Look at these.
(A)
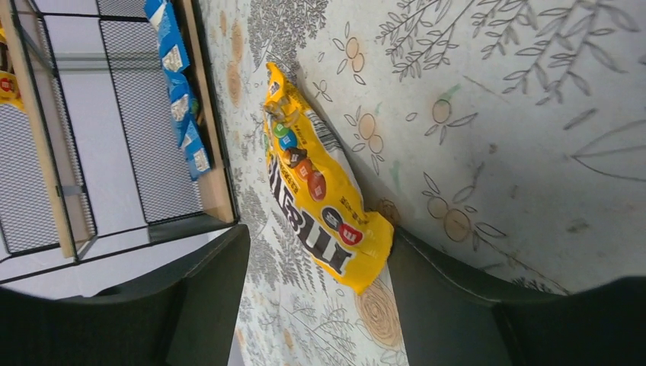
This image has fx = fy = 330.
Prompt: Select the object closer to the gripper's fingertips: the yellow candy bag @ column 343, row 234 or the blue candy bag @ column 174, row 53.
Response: yellow candy bag

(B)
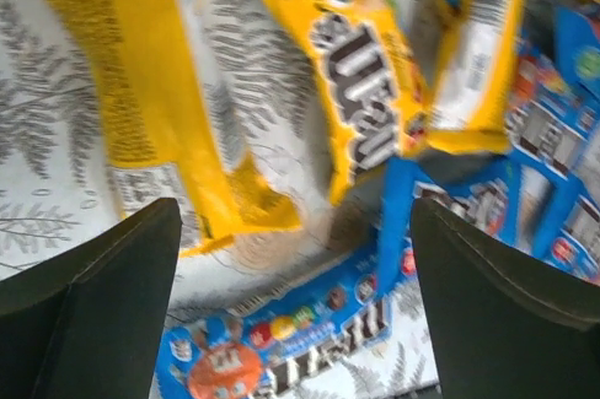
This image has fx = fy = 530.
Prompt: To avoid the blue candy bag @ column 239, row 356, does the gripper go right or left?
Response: right

